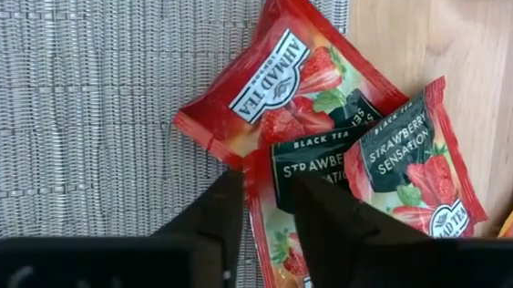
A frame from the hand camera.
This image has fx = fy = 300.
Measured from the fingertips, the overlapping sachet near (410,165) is 0.05 metres away.
